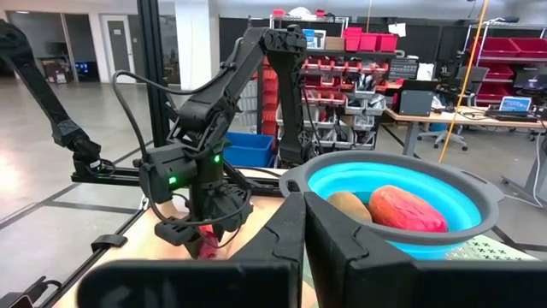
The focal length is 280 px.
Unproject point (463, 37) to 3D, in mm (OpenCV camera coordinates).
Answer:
(2493, -1561, 3630)

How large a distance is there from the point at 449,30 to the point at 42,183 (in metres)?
4.902

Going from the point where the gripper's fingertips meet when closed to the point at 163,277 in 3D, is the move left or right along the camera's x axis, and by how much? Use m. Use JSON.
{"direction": "left", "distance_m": 0.025}

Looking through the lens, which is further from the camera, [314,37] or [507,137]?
[507,137]

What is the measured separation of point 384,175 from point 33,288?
0.520 meters

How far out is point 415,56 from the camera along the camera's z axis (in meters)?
3.702

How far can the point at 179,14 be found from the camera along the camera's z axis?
190.23 inches

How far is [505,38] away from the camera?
354.3 cm

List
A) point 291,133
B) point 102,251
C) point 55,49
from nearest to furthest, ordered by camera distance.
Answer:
point 102,251, point 291,133, point 55,49

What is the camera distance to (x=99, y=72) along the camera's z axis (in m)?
5.267

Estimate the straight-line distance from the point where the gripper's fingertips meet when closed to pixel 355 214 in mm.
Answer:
230

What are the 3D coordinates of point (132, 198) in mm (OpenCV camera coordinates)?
(-1175, 356, 2277)

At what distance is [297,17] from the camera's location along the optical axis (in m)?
3.549

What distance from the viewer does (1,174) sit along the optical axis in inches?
102.02

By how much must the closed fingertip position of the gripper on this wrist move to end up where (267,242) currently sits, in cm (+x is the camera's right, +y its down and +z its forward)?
(-1.2, 0.2, -4.3)

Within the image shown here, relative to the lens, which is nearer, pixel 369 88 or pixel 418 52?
pixel 369 88

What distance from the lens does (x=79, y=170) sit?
762 mm

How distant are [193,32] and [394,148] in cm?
386.4

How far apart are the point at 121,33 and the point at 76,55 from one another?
0.938m

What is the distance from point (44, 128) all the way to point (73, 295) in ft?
14.966

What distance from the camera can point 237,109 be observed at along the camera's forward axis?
1.485ft

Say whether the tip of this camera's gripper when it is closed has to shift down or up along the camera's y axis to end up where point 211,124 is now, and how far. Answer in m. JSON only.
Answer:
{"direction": "up", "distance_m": 0.065}

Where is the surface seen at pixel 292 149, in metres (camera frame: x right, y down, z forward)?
(0.043, -0.015, 0.670)

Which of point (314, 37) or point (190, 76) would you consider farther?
point (190, 76)

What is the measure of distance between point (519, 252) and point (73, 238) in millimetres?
2208

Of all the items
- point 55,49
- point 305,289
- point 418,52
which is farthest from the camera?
point 55,49

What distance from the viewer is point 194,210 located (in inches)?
18.19
